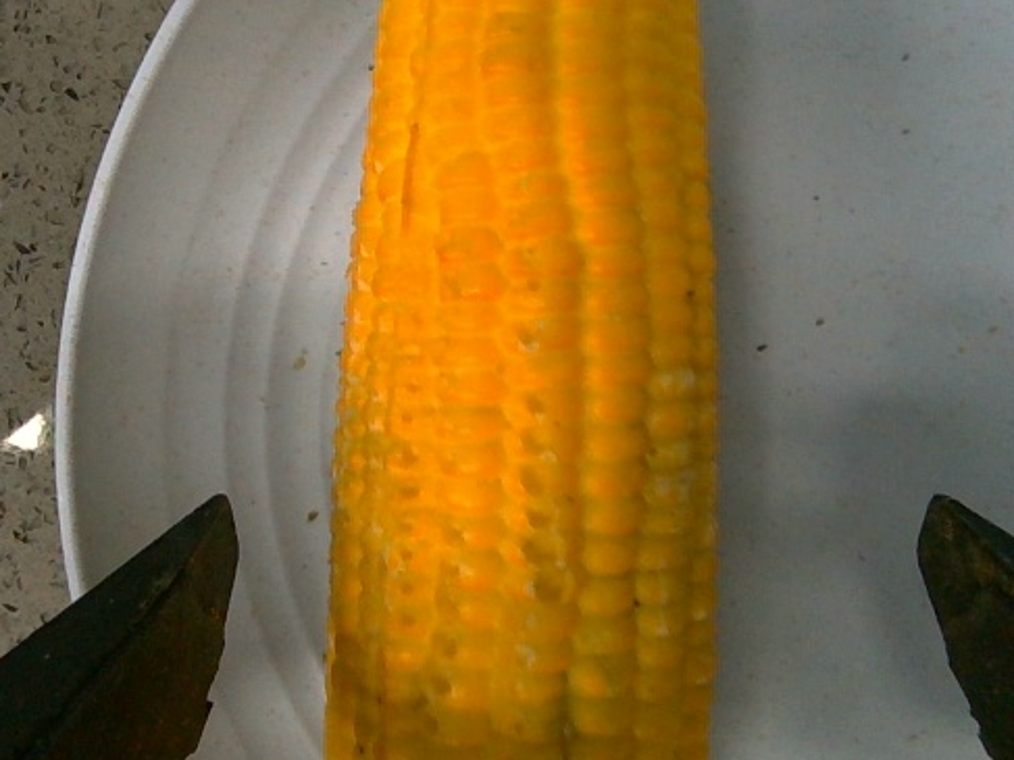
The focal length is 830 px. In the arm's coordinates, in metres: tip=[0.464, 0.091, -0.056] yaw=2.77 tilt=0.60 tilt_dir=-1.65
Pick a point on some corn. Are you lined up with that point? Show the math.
Corn: at (536, 300)
Where the gripper would land, going straight down: (559, 516)
Error right in the image ≈ -0.001 m
Error up in the image ≈ 0.024 m
Image right, in the arm's axes = (cos(yaw), sin(yaw)) = (cos(2.77), sin(2.77)) = (-0.932, 0.363)
Image up, in the arm's axes = (-sin(yaw), cos(yaw)) = (-0.363, -0.932)
Move = error right × image right + error up × image up = -0.001 × (-0.932, 0.363) + 0.024 × (-0.363, -0.932) = (-0.008, -0.023) m
Goal = tip + move = (0.464, 0.091) + (-0.008, -0.023) = (0.456, 0.068) m
Distance to move = √((-0.008)² + (-0.023)²) = 0.024 m
Lined up (within 0.02 m)? 0.024 ≥ 0.02, so no
